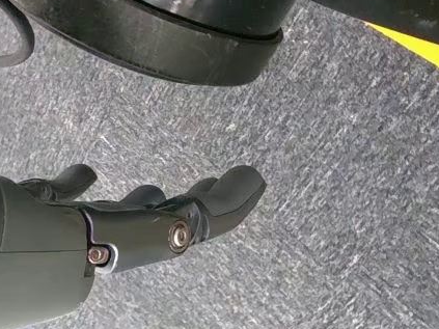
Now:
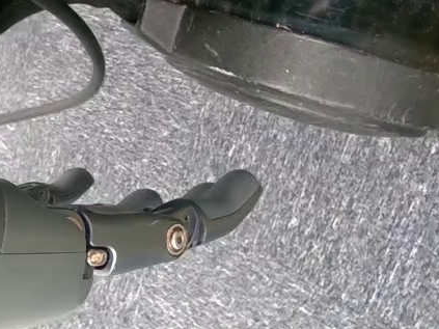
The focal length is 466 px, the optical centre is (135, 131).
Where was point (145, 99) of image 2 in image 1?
out of view
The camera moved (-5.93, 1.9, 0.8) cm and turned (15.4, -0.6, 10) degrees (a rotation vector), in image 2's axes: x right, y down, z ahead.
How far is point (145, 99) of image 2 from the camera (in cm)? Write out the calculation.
Same point in image 1: out of view, so can't triangulate
Depth by eye ≈ 72.0 cm
